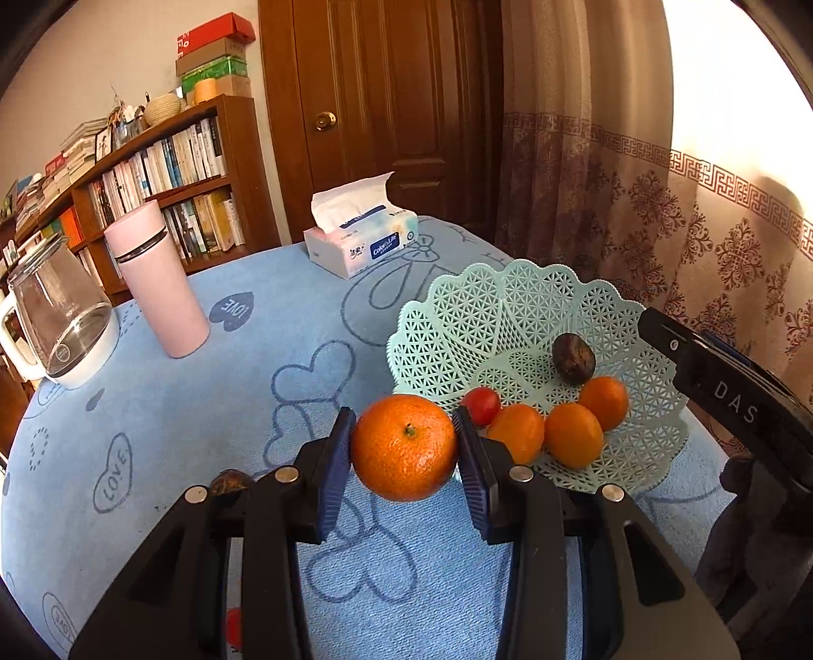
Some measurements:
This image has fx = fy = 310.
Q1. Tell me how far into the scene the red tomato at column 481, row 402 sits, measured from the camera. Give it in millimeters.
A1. 197

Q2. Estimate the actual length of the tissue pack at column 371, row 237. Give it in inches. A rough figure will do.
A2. 6

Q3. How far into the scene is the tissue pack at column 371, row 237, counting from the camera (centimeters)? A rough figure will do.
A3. 36

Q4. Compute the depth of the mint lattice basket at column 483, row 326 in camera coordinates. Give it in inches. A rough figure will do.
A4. 10

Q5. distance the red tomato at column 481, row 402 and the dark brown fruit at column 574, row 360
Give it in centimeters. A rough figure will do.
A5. 8

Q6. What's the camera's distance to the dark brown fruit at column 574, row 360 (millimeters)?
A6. 208

